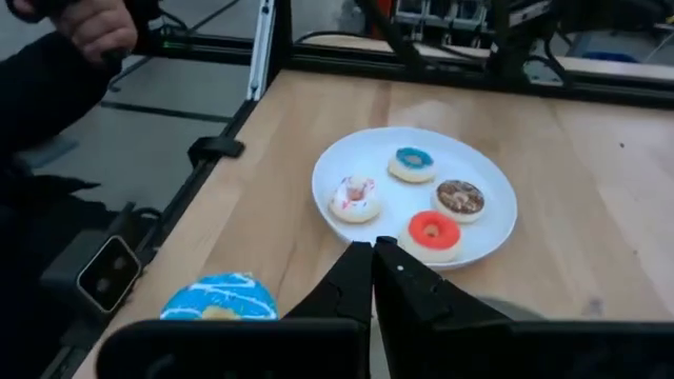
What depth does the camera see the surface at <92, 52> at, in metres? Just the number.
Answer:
0.368
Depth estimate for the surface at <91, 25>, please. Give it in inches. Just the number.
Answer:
14.0
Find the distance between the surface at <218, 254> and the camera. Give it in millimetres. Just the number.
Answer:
284
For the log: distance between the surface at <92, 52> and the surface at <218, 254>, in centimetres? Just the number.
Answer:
27.8
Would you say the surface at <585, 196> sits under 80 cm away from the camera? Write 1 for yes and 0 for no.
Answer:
1
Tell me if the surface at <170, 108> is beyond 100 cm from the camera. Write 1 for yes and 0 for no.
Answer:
1
